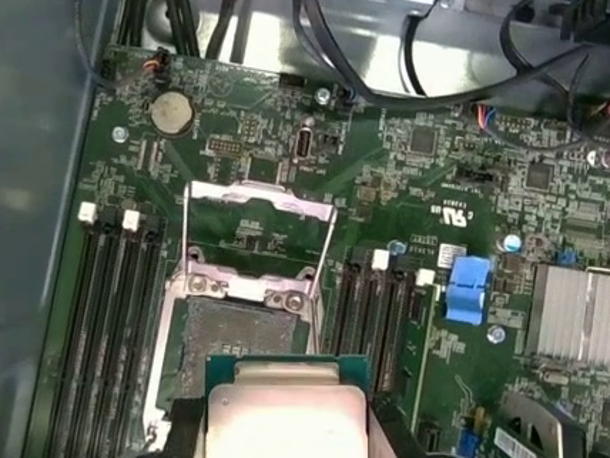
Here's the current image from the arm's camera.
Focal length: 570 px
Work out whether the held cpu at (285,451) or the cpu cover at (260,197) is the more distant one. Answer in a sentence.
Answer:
The cpu cover, it's more distant.
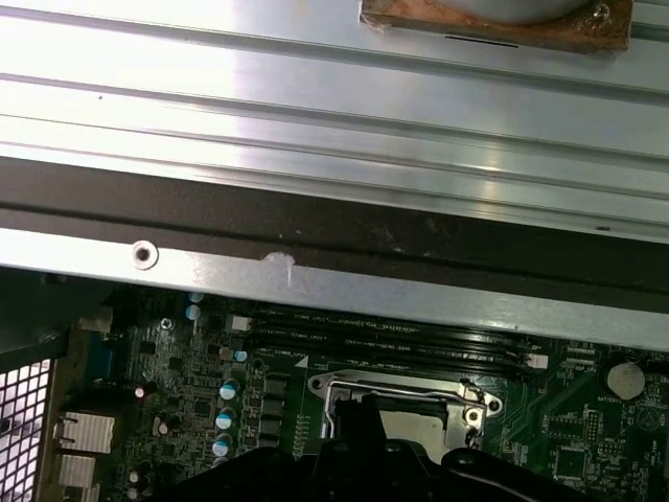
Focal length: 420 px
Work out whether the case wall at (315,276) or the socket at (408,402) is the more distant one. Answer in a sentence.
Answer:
The socket, it's more distant.
